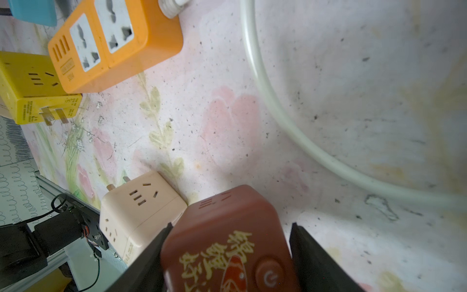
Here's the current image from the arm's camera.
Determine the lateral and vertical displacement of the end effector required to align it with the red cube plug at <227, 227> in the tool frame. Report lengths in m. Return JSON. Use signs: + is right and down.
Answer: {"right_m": -0.002, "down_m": -0.029}
